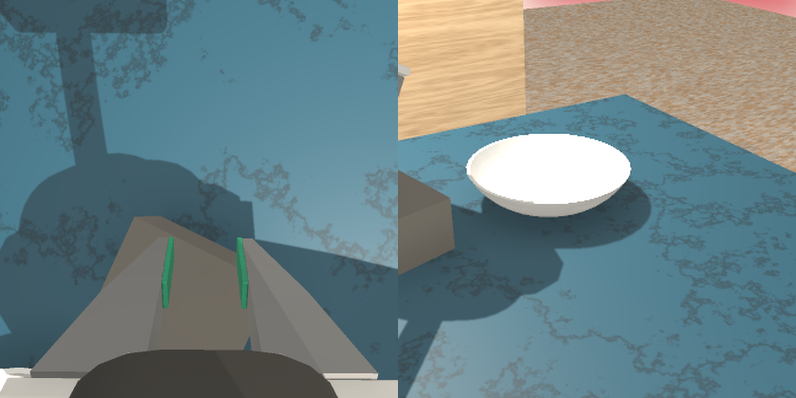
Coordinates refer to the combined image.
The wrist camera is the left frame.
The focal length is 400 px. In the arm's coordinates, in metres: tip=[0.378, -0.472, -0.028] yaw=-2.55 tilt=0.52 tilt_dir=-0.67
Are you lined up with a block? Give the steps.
Block: at (194, 287)
Where the gripper would land: (225, 237)
Gap right in the image ≈ -0.010 m
Gap up in the image ≈ -0.021 m
Image right, in the arm's axes = (cos(yaw), sin(yaw)) = (cos(-2.55), sin(-2.55)) = (-0.830, -0.558)
Image up, in the arm's axes = (-sin(yaw), cos(yaw)) = (0.558, -0.830)
Move = gap right × image right + gap up × image up = -0.010 × (-0.830, -0.558) + (-0.021) × (0.558, -0.830) = (-0.003, 0.023) m
Target = tip + move = (0.378, -0.472) + (-0.003, 0.023) = (0.375, -0.449) m
Length of the move = √((-0.003)² + 0.023²) = 0.023 m
Lined up (within 0.02 m)? 0.023 ≥ 0.02, so no
